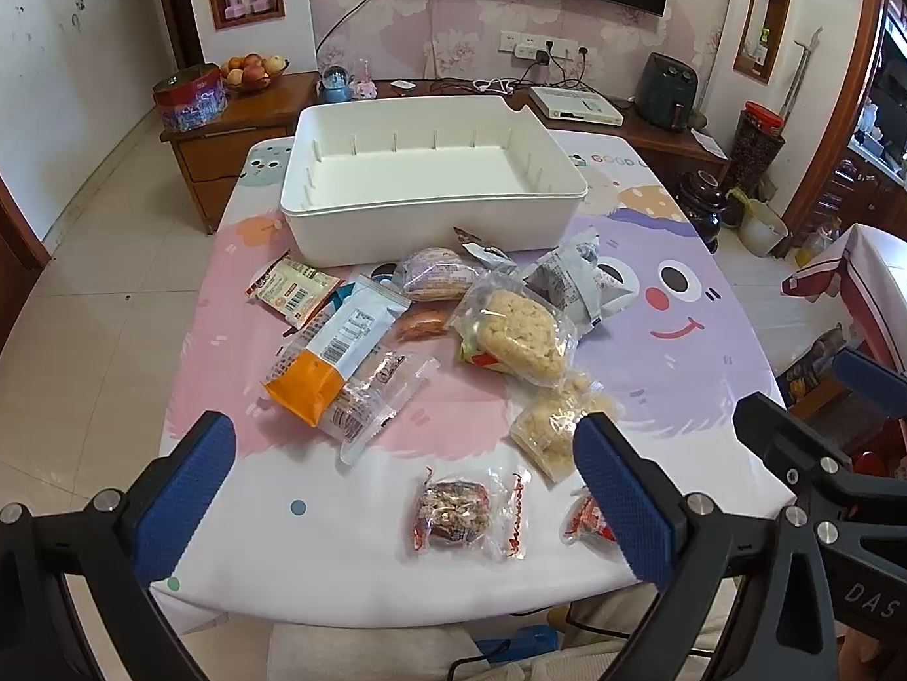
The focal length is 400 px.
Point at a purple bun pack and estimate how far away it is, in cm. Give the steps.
Location: (435, 280)
Opposite edges: (394, 274), (481, 274)
Size in pixels = 481 − 394 = 87 px
True size ≈ 8.1 cm
Distance from the camera = focal length × true size ÷ size in pixels = 400 × 8.1 ÷ 87 = 37.2 cm
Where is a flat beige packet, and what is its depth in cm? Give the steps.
Location: (291, 290)
Opposite edges: (276, 312), (309, 267)
Size in pixels = √((309 − 276)² + (312 − 267)²) = 56 px
True size ≈ 5.7 cm
Distance from the camera = focal length × true size ÷ size in pixels = 400 × 5.7 ÷ 56 = 40.7 cm
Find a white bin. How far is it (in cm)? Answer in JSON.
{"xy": [435, 185], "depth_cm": 51.3}
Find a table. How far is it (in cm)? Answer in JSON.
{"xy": [337, 579], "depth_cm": 24.1}
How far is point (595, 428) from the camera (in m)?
0.095
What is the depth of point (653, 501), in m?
0.064
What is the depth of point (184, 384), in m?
0.344
